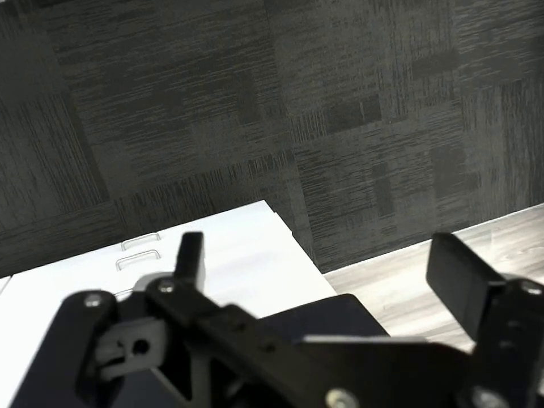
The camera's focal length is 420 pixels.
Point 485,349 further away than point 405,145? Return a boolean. False
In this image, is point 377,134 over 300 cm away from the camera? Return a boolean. False
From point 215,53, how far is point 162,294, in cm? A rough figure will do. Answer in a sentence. The direct distance between point 215,53 and point 162,294 works out to 125 cm.
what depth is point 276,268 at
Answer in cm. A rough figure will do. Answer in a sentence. The camera is separated from point 276,268 by 91 cm.
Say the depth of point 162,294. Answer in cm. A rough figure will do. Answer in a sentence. Seen from the camera, point 162,294 lies at a depth of 11 cm.
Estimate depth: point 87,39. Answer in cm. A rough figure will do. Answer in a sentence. Point 87,39 appears at a camera distance of 115 cm.
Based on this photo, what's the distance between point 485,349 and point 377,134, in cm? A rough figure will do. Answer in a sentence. The distance of point 485,349 from point 377,134 is about 147 cm.
